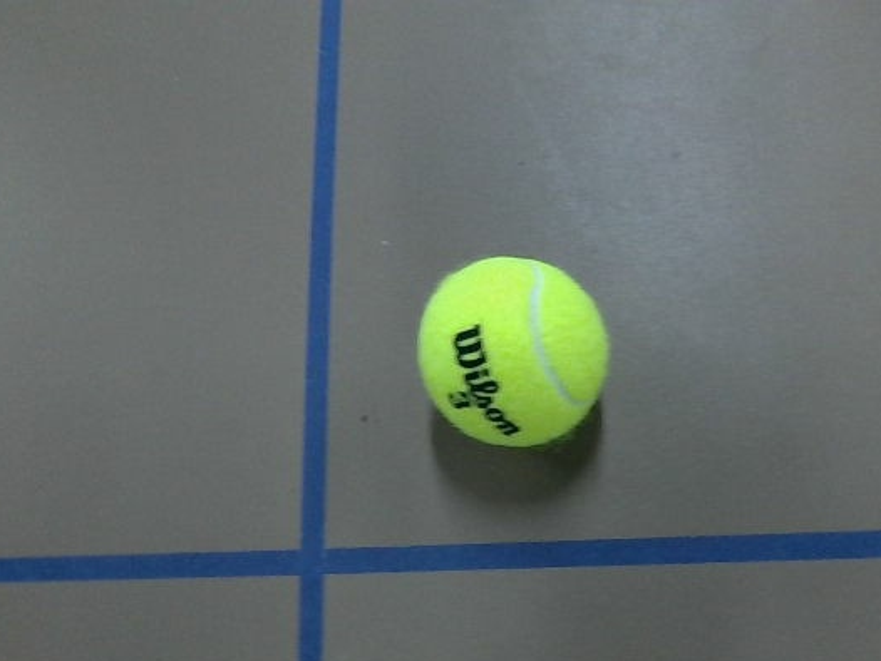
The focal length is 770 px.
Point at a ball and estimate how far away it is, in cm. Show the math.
Location: (511, 338)
Edges: (419, 351), (608, 351)
Size in the image = 608 - 419 = 189 px
Physical size ≈ 6.7 cm
Depth = focal length * physical size / size in the image = 770 * 6.7 / 189 = 27.3 cm
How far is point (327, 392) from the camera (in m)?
0.327
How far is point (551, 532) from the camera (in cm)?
30.4
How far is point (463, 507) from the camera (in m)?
0.310
